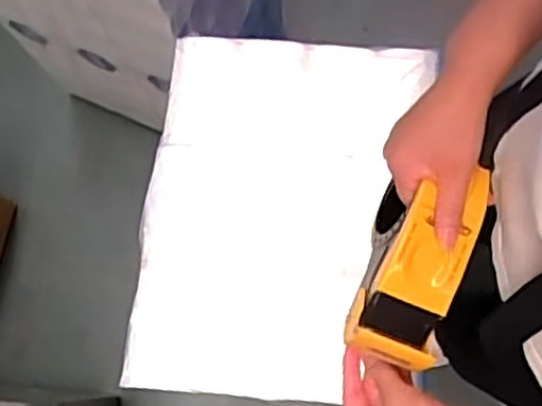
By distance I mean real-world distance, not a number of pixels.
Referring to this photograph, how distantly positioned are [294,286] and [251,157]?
5.91 inches

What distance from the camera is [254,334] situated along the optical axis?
2.478 feet

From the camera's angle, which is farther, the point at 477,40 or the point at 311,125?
the point at 311,125

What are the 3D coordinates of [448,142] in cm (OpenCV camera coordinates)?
(12.9, -4.4, 52.2)

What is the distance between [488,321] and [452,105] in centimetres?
17.8

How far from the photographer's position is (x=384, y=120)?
809mm

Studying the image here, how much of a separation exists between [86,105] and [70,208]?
8.97 inches

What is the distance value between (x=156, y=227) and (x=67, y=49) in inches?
23.25

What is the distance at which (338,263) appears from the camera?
0.763m

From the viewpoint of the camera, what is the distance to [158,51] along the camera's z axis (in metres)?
1.089

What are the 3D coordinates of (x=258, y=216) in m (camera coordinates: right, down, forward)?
(-0.013, 0.015, 0.787)

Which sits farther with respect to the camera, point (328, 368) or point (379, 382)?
point (328, 368)

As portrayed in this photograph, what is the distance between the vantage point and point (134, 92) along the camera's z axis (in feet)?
4.412

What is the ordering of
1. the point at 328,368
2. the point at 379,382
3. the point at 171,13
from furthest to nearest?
the point at 171,13, the point at 328,368, the point at 379,382

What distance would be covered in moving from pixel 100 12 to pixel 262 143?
0.383 metres

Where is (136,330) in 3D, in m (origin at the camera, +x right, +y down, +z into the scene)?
(-0.137, 0.130, 0.758)

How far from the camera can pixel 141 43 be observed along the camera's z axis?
3.595ft

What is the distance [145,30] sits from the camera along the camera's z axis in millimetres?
1022

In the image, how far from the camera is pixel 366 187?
0.784 meters

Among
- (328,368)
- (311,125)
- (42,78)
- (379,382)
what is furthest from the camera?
(42,78)

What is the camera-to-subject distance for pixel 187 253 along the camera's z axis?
78.1 centimetres

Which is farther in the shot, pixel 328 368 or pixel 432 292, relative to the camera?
pixel 328 368

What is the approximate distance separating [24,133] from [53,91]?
129mm
